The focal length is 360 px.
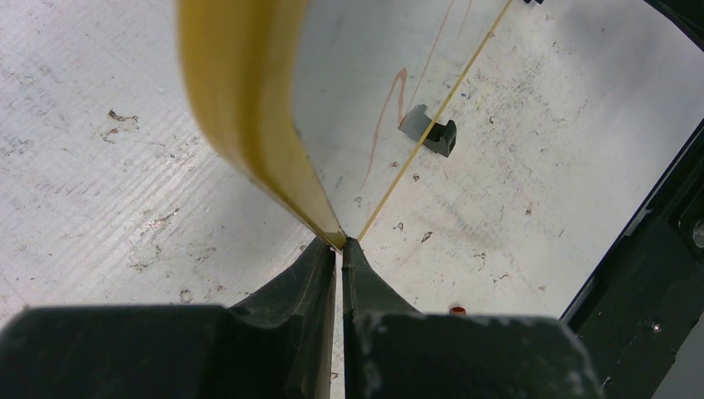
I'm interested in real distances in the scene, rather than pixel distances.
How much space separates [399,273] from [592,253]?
7.61 inches

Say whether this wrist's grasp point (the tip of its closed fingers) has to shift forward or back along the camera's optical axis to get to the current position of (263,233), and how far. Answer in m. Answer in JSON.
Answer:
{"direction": "forward", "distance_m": 0.078}

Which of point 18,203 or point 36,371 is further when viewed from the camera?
point 18,203

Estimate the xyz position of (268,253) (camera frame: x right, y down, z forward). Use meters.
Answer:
(-0.052, 0.031, 0.230)

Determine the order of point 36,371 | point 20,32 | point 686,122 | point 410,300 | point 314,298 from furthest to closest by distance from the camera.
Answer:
point 686,122 > point 410,300 > point 20,32 > point 314,298 > point 36,371

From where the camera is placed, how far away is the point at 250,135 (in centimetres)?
22.1

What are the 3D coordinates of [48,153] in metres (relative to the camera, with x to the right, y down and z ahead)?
(-0.160, -0.027, 0.188)

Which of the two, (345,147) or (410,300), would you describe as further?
(410,300)

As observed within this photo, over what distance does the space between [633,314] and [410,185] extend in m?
0.275

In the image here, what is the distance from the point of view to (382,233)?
255 millimetres

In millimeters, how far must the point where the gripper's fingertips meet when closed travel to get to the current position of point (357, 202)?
101

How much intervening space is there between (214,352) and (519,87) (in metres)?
0.304

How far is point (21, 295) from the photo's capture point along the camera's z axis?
0.190m

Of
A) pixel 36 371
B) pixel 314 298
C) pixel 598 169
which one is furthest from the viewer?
pixel 598 169

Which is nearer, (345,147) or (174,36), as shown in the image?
(174,36)

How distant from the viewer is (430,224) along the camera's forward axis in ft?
0.872

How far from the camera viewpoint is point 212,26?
8.16 inches

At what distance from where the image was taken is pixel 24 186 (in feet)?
0.610

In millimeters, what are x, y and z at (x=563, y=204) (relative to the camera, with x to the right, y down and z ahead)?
(183, 1, 306)

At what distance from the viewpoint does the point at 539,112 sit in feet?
0.944

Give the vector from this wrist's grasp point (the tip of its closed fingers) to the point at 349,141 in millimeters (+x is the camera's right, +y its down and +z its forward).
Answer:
(5, -59, 94)

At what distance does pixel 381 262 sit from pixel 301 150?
0.096 metres

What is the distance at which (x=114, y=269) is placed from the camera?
203 mm

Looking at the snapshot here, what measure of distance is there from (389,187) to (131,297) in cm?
17.5

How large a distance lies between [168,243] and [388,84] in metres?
0.174

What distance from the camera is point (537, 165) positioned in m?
0.292

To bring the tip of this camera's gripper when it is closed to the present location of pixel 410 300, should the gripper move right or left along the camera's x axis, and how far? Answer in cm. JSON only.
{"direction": "right", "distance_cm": 5.0}
